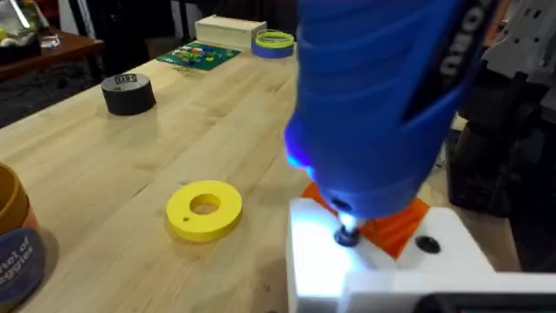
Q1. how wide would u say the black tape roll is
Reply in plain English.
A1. To fit around the black tape roll, the fingers should spread 8.3 centimetres.

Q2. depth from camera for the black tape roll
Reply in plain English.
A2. In camera coordinates, the black tape roll has a depth of 56.8 centimetres.

